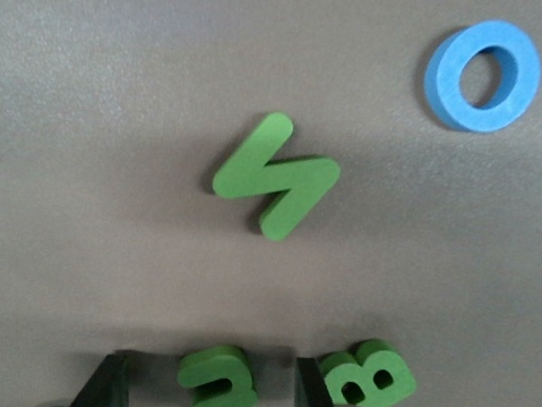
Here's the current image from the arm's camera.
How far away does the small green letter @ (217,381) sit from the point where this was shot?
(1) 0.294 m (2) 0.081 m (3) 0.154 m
(3) 0.154 m
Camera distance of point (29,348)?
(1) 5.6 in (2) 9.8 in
(1) 5.6 in
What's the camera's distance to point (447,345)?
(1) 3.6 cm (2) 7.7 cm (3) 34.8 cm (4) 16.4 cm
(4) 16.4 cm
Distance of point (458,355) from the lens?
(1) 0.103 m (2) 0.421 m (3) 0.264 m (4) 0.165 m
(4) 0.165 m
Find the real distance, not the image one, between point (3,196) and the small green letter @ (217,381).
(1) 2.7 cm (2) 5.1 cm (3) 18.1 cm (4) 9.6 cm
(4) 9.6 cm
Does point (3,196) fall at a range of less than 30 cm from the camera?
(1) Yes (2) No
(1) Yes
